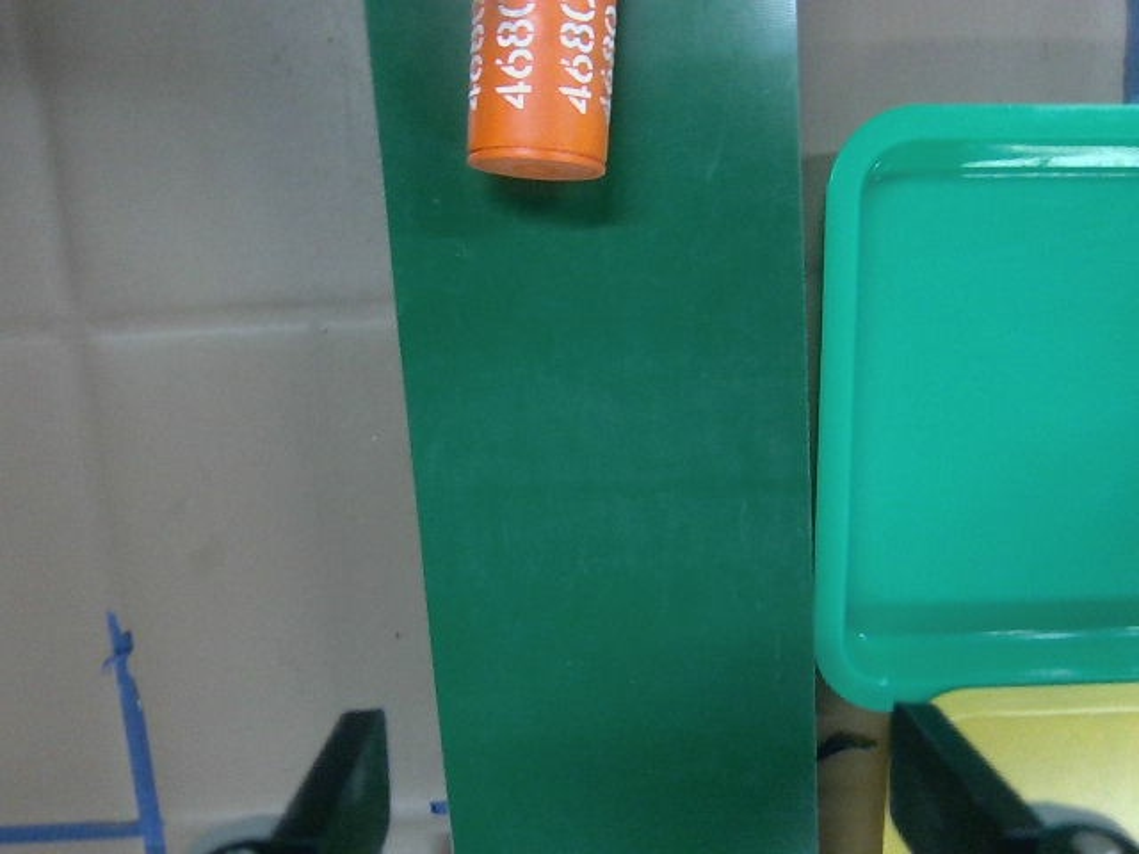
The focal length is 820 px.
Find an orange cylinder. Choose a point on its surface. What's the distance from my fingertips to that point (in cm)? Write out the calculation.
Where the fingertips would meet: at (635, 730), depth ≈ 16.0 cm
Orange cylinder: at (540, 52), depth ≈ 24.7 cm
Ahead = object depth - fingertip depth = 24.7 - 16.0 = 8.7 cm
Right of the fingertips ≈ -2.3 cm
Down from the fingertips ≈ -17.1 cm
Straight-line distance = √(ahead² + right² + down²) = √(8.7² + (-2.3)² + (-17.1)²) = 19.3 cm
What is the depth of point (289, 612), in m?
0.39
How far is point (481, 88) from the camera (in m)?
0.25
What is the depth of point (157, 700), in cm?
39.0
